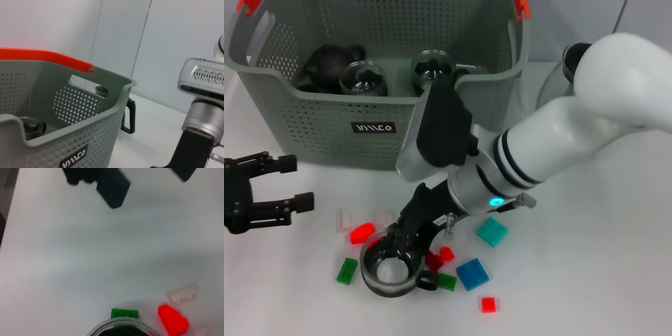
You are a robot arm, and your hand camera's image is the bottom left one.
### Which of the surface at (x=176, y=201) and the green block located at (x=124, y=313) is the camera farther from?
surface at (x=176, y=201)

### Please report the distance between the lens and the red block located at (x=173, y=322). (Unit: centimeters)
22.9

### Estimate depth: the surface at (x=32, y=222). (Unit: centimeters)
36.6

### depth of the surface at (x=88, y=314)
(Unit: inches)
10.1

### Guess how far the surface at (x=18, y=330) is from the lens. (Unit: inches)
10.0

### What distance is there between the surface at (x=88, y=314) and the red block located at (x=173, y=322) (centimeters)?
9.9

